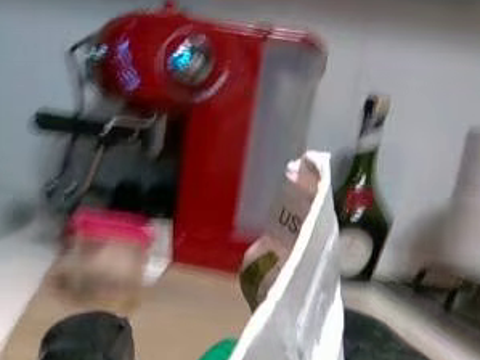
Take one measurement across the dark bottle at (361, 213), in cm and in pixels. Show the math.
Actual span ≈ 19.1 cm
Opposite edges: (360, 129), (362, 278)
Span in pixels = √((362 − 360)² + (278 − 129)²) = 149 px
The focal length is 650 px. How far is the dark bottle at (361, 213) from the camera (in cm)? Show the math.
Distance from the camera = focal length × actual span ÷ span in pixels = 650 × 19.1 ÷ 149 = 83.3 cm
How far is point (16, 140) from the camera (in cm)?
92.1
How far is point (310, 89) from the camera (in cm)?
72.7
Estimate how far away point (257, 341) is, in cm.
6.8
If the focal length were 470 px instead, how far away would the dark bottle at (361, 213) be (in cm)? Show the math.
Distance from the camera = focal length × actual span ÷ span in pixels = 470 × 19.1 ÷ 149 = 60.2 cm
